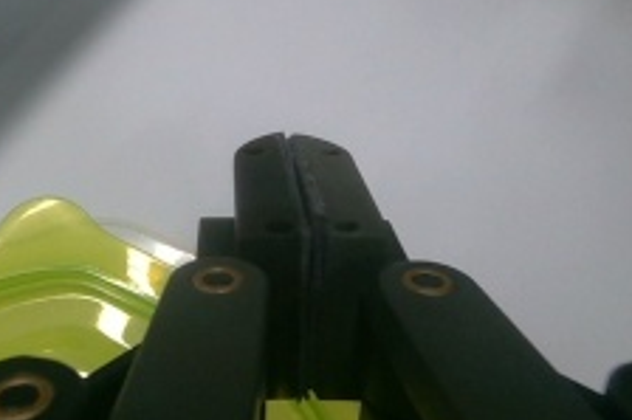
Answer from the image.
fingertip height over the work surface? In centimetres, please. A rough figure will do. roughly 6 cm
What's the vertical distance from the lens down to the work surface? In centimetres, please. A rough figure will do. roughly 16 cm
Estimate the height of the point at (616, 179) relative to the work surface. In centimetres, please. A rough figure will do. roughly 0 cm
